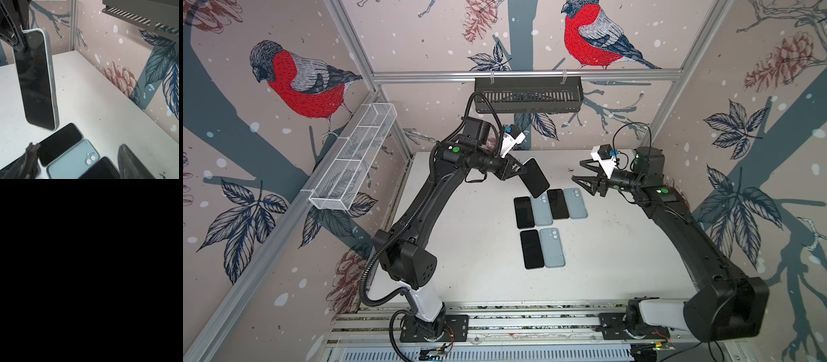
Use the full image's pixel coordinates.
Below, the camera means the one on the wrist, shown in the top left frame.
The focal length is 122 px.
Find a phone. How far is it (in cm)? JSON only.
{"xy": [34, 79], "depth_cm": 19.1}
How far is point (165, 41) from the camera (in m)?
0.418
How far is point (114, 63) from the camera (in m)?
0.641
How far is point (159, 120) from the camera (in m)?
0.496
